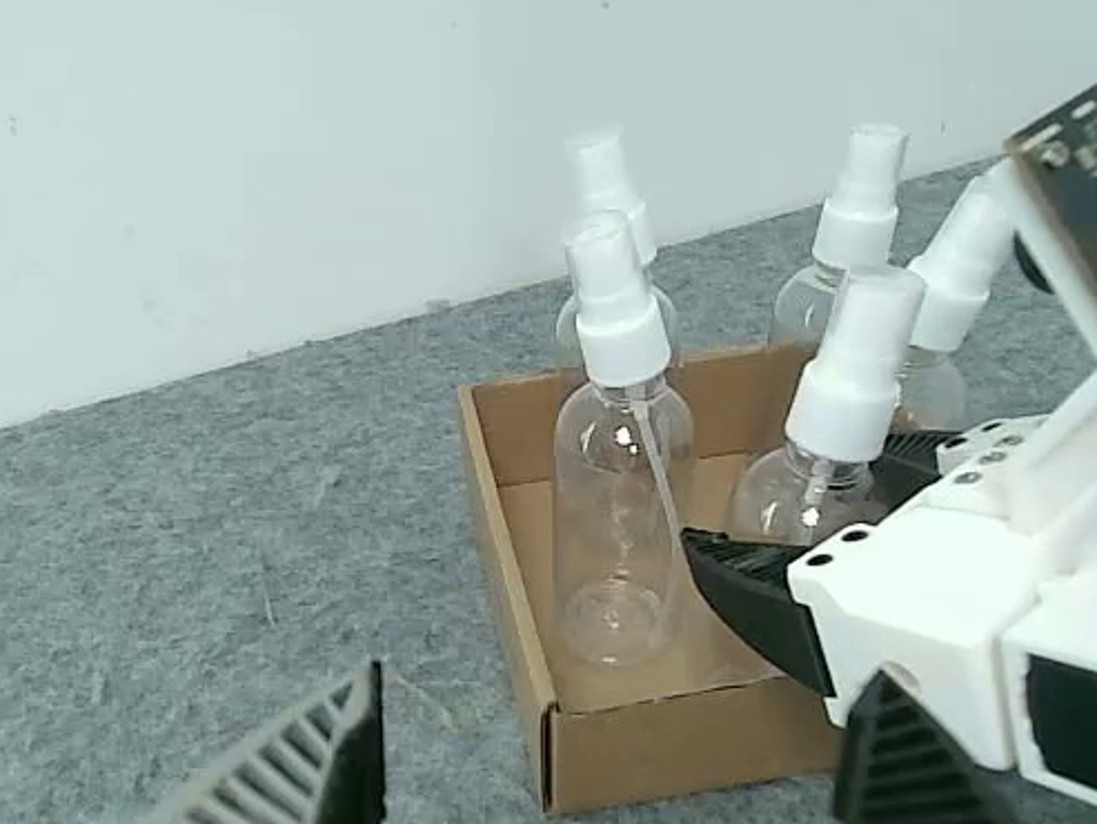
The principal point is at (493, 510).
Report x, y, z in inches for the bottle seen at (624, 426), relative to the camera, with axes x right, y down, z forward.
(1.4, -0.9, 10.9)
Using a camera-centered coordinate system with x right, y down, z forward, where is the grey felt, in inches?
(-6.5, 1.5, 14.6)
